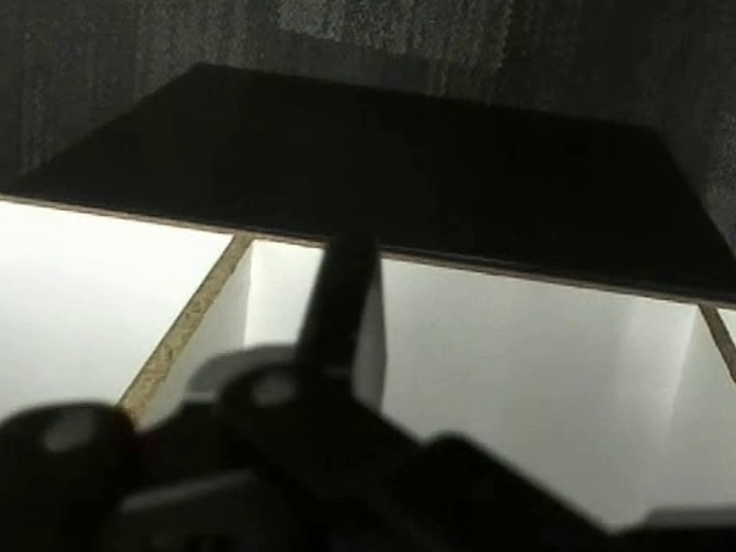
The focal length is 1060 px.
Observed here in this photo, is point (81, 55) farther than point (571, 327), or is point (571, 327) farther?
point (81, 55)

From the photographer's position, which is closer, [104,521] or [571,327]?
[104,521]

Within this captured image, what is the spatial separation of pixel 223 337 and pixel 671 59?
0.668 m

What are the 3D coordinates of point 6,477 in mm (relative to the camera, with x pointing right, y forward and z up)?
(-32, 103, -18)

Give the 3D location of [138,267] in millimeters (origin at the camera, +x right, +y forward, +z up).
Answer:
(-140, 686, 6)

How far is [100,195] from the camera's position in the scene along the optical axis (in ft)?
2.345

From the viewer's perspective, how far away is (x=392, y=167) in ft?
2.801

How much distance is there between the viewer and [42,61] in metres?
1.172

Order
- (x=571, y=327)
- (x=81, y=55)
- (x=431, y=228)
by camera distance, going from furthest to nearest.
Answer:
(x=81, y=55) → (x=431, y=228) → (x=571, y=327)

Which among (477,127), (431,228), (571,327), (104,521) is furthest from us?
(477,127)

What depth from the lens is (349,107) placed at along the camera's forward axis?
1.038 meters

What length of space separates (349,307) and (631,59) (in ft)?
3.359

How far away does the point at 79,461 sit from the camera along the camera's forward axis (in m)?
0.104

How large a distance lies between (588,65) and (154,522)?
1.056m

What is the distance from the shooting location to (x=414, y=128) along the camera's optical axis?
983 mm

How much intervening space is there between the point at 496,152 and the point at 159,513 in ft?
2.821

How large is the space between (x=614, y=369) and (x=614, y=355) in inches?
0.41

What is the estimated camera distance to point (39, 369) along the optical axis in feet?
2.368

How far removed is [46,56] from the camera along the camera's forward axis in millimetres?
1170

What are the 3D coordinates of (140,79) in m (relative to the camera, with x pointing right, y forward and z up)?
(-0.238, 1.166, 0.209)

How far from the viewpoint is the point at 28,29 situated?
3.813 ft

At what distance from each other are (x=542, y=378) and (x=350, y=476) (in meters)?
0.601

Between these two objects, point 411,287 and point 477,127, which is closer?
point 411,287
